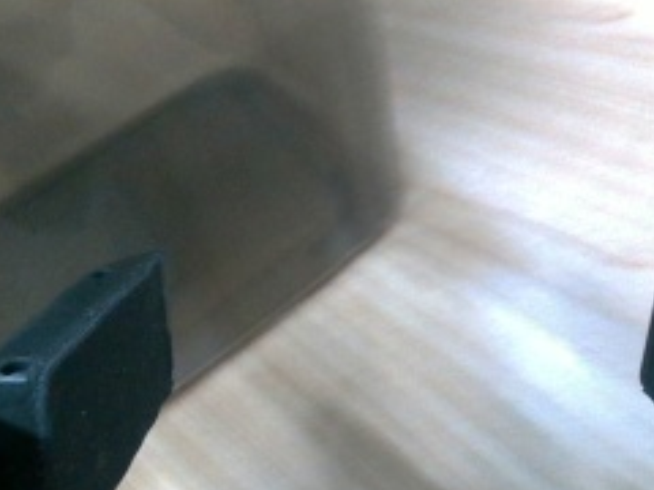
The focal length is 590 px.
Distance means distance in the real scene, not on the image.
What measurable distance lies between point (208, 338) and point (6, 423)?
0.344ft

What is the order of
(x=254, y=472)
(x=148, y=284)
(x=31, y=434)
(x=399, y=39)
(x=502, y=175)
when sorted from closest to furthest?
(x=31, y=434) < (x=148, y=284) < (x=254, y=472) < (x=502, y=175) < (x=399, y=39)

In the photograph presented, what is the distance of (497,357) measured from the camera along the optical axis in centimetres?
14.0

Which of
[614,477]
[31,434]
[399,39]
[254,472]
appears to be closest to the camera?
[31,434]

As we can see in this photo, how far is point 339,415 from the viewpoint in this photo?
5.63 inches

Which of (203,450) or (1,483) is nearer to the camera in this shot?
(1,483)

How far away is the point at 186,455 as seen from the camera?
148mm

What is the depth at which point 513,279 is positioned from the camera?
151 mm

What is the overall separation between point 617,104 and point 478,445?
4.46 inches

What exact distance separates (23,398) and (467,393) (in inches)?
3.95

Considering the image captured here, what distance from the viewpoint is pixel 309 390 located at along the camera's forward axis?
0.489 feet

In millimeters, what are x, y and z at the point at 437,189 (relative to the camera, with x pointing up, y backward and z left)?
(17, -177, -33)

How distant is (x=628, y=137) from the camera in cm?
16.8

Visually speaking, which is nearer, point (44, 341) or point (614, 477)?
point (44, 341)

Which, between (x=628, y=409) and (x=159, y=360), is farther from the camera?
(x=628, y=409)

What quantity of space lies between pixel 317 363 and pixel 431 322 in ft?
0.10

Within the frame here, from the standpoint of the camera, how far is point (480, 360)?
14.1 cm

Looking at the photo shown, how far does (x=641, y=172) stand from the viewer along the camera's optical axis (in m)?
0.16

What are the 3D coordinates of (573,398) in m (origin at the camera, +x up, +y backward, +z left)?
(-0.035, -0.129, -0.055)

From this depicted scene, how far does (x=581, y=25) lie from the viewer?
20.2 cm

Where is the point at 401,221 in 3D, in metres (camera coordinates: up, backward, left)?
(0.007, -0.173, -0.022)

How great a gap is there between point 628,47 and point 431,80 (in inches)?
2.52
